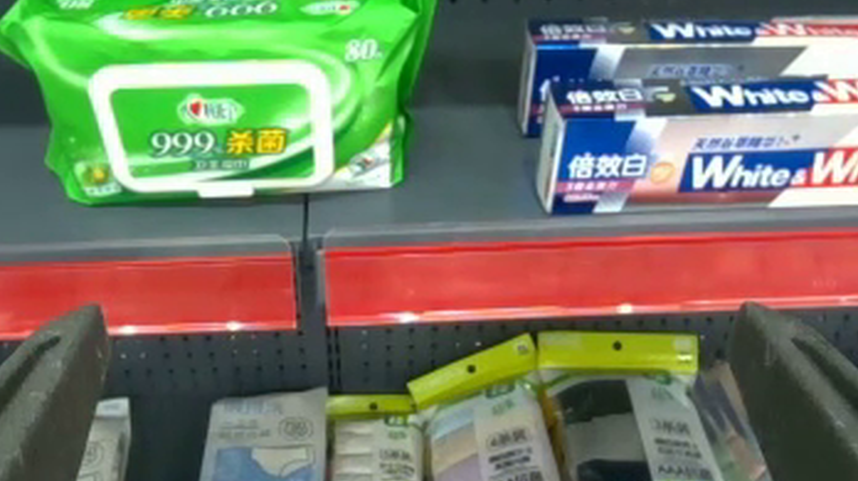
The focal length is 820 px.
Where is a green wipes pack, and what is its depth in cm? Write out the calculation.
Location: (225, 80)
Edges: (46, 95), (415, 72)
Apparent span = √((415 − 46)² + (95 − 72)²) = 370 px
Physical span ≈ 18.3 cm
Depth = focal length × physical span / apparent span = 820 × 18.3 / 370 = 40.6 cm
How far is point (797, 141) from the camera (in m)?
0.405
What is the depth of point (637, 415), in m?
0.757
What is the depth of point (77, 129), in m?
0.414
